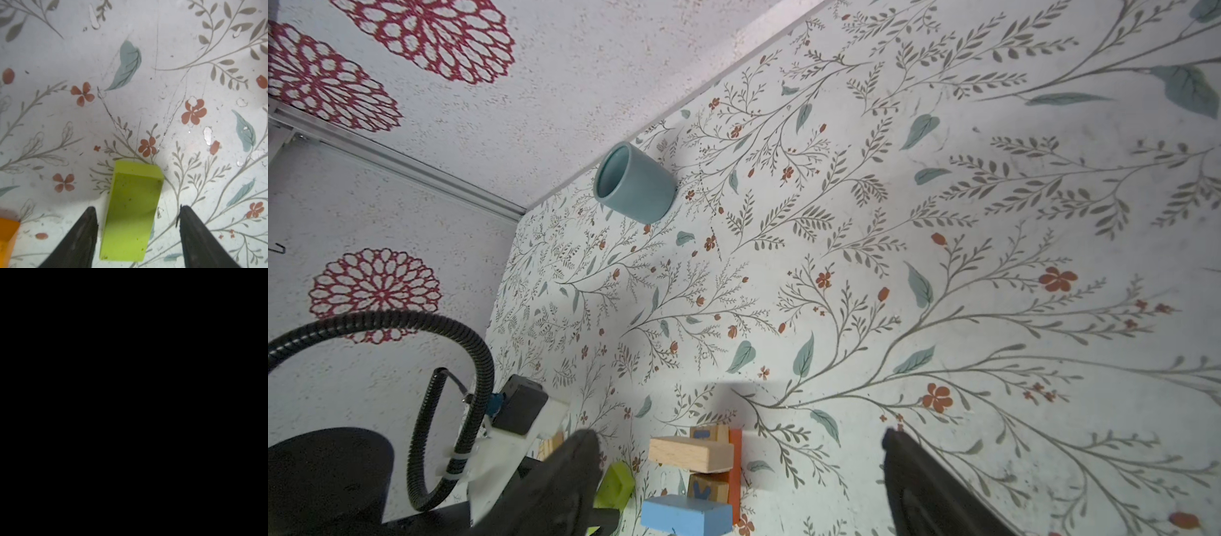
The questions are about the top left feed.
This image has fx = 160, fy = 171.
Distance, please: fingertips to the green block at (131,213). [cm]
0.5 cm.

